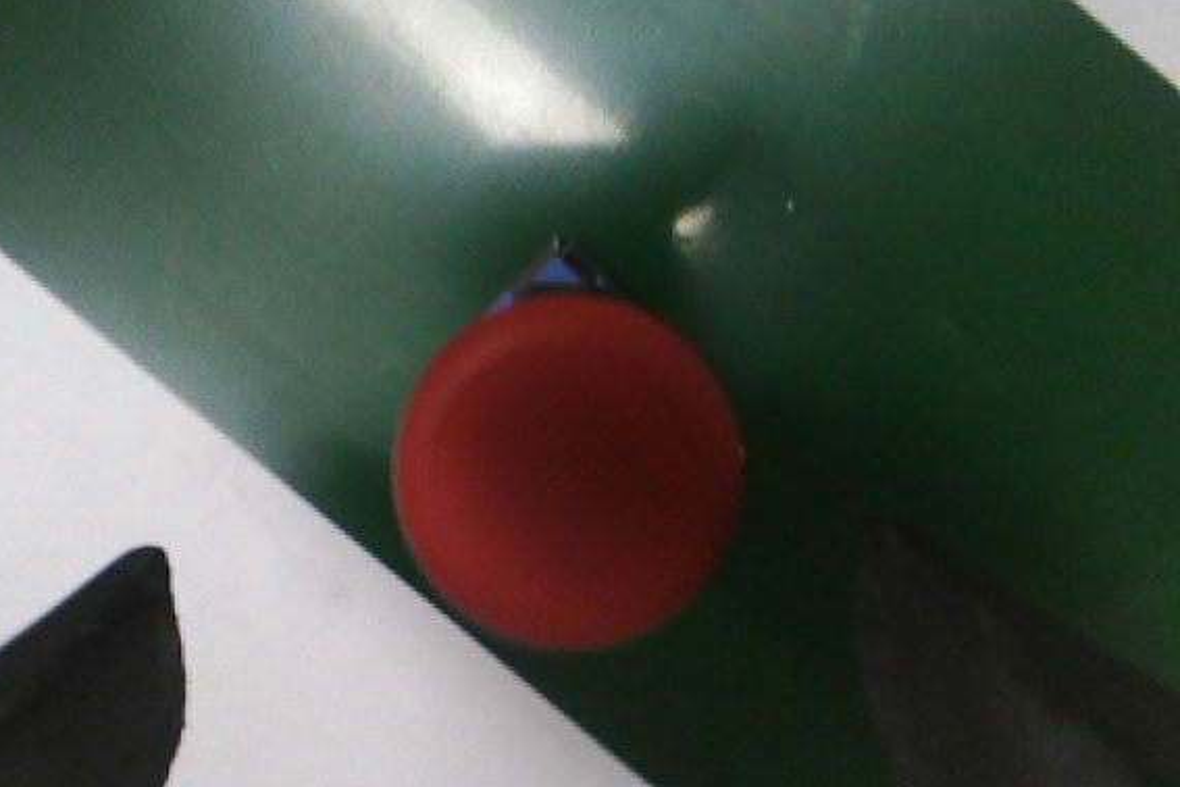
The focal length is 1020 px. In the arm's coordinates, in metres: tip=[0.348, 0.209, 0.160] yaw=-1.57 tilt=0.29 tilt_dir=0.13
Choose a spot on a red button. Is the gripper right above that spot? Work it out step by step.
Red button: at (571, 457)
Going straight down, the gripper lands at: (533, 615)
Gap right in the picture ≈ 0.004 m
Gap up in the picture ≈ 0.019 m
Picture right, in the arm's axes = (cos(yaw), sin(yaw)) = (cos(-1.57), sin(-1.57)) = (0.001, -1.000)
Picture up, in the arm's axes = (-sin(yaw), cos(yaw)) = (1.000, 0.001)
Move = gap right × picture right + gap up × picture up = 0.004 × (0.001, -1.000) + 0.019 × (1.000, 0.001) = (0.019, -0.004) m
New position = tip + move = (0.348, 0.209) + (0.019, -0.004) = (0.367, 0.205) m
Length of the move = √(0.019² + (-0.004)²) = 0.019 m
Lined up (within 0.02 m)? 0.019 < 0.02, so yes
